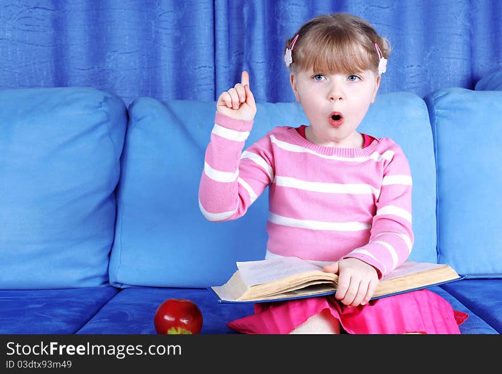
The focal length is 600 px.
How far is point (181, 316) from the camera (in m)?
1.001
